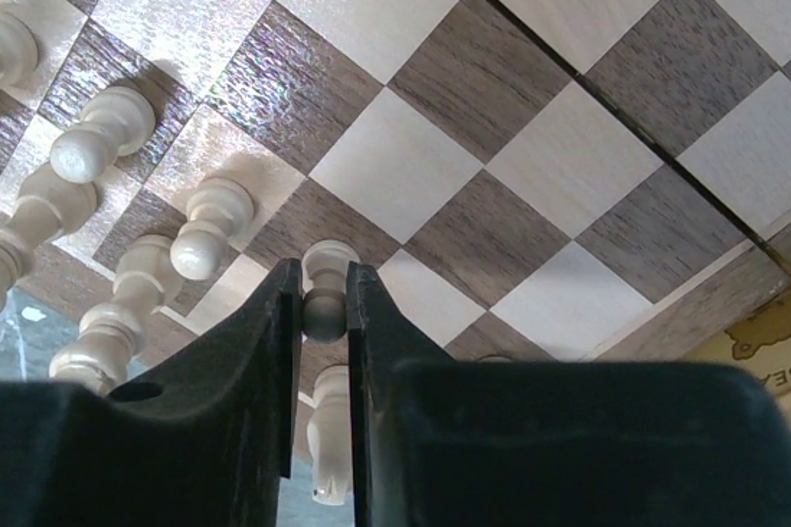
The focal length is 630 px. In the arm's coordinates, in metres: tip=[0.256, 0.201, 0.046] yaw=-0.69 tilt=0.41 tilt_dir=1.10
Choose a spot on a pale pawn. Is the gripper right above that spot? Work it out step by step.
Pale pawn: pixel (329, 268)
Going straight down, the gripper lands at: (336, 245)
Offset right in the image: about -0.001 m
Offset up in the image: about -0.005 m
Image right, in the arm's axes = (cos(yaw), sin(yaw)) = (cos(-0.69), sin(-0.69)) = (0.771, -0.637)
Image up, in the arm's axes = (-sin(yaw), cos(yaw)) = (0.637, 0.771)
Move = offset right * image right + offset up * image up = -0.001 * (0.771, -0.637) + (-0.005) * (0.637, 0.771) = (-0.004, -0.003) m
Goal = tip + move = (0.256, 0.201) + (-0.004, -0.003) = (0.252, 0.198) m
Length of the move = sqrt((-0.004)^2 + (-0.003)^2) = 0.005 m
Lined up (within 0.02 m)? 0.005 < 0.02, so yes
